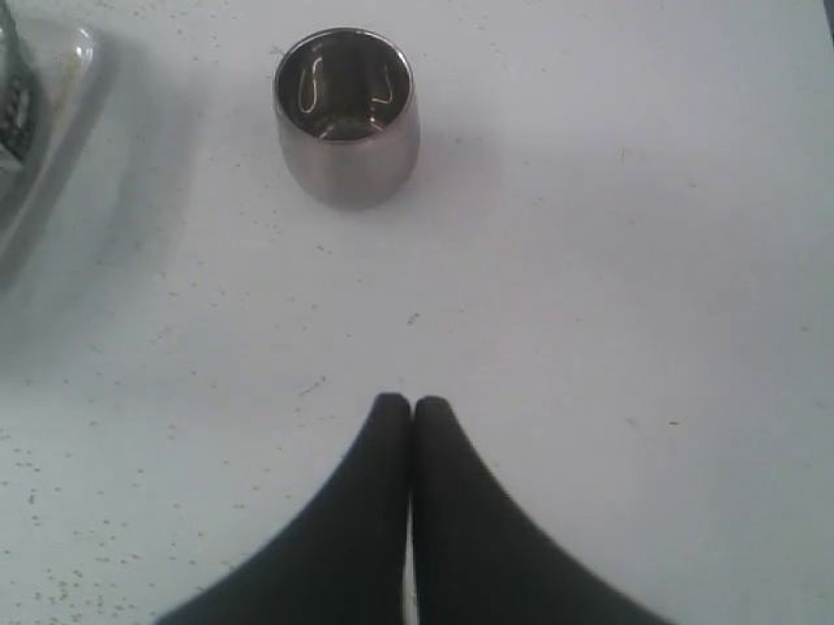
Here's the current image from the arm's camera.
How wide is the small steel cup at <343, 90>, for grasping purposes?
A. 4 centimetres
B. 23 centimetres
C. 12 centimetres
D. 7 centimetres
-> D.
